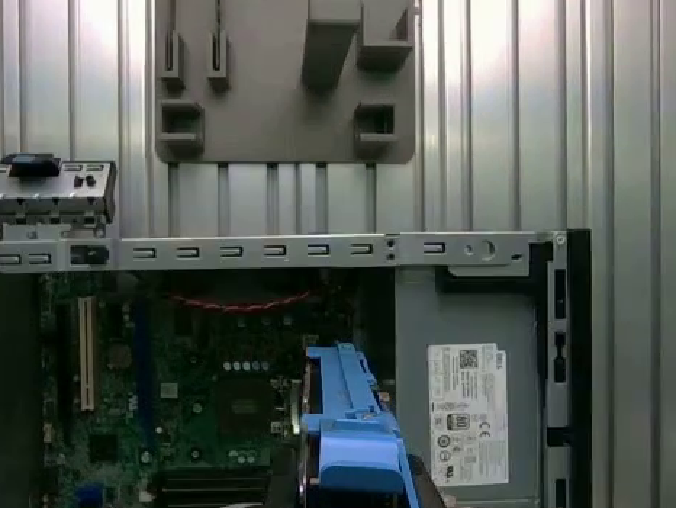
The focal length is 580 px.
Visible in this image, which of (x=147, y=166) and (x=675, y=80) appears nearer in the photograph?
(x=147, y=166)

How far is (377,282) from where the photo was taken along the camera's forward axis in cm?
37.1

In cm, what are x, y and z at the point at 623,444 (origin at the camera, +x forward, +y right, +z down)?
(48.9, 23.9, 16.0)

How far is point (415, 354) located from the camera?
0.312 m

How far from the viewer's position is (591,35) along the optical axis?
19.17 inches

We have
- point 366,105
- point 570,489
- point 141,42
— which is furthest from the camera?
point 141,42

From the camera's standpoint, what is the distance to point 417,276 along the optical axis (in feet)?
1.022

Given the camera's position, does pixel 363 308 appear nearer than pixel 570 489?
No

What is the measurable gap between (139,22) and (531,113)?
0.328 m

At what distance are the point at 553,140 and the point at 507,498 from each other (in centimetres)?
29.6

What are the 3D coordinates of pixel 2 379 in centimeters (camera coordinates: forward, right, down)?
(35.4, -21.5, 8.1)

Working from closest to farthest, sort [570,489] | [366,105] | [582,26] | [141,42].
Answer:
[570,489] < [366,105] < [141,42] < [582,26]

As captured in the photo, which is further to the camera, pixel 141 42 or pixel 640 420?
pixel 640 420

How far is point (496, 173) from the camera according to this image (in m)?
0.479

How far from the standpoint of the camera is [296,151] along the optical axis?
46.0cm

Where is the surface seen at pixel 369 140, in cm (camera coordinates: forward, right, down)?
(42.6, 2.3, -8.4)

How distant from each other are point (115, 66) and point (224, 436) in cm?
30.8

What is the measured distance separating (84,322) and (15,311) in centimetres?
5.3

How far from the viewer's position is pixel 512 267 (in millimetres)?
302

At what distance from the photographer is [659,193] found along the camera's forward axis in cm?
49.2

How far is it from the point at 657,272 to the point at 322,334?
28.7 cm

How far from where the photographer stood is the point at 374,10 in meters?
0.462

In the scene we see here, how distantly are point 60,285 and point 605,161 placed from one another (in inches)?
17.81
